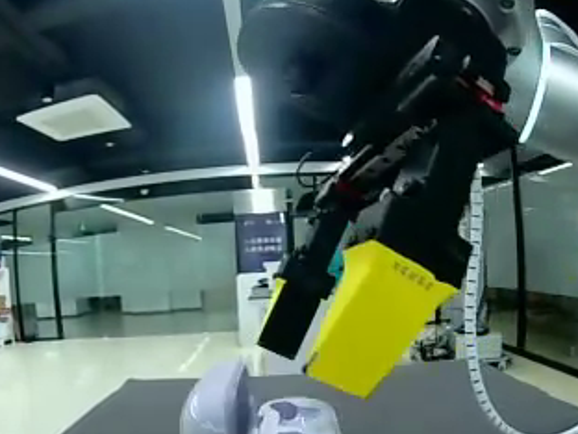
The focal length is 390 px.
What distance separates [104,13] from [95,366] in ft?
10.096

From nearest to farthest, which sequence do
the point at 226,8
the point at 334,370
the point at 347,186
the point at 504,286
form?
the point at 334,370, the point at 347,186, the point at 226,8, the point at 504,286

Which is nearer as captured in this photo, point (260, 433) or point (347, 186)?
point (260, 433)

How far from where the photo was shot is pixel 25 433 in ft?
5.571

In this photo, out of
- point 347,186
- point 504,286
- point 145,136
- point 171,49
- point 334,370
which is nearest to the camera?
point 334,370

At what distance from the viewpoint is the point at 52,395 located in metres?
2.394

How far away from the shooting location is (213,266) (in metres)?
4.796

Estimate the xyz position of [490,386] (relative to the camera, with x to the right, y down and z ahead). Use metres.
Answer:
(0.317, 0.252, 0.509)

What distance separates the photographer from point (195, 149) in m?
4.586

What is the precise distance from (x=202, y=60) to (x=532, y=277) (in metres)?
3.348

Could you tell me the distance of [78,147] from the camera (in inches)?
159.74

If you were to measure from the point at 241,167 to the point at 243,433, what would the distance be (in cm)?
505.4

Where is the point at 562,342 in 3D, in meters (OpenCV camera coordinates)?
(2.234, 0.896, 2.494)

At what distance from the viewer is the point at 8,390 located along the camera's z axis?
2.503 m

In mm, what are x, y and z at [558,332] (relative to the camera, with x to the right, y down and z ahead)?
(2232, 836, 2563)

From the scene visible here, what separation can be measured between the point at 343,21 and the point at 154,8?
2632 millimetres

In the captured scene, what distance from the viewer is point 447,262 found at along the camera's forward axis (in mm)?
88

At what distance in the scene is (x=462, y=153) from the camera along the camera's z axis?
9.9 centimetres

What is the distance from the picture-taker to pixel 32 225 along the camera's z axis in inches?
192.84

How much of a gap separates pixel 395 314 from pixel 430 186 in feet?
0.110

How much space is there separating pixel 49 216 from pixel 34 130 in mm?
1932

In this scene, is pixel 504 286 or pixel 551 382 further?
pixel 504 286
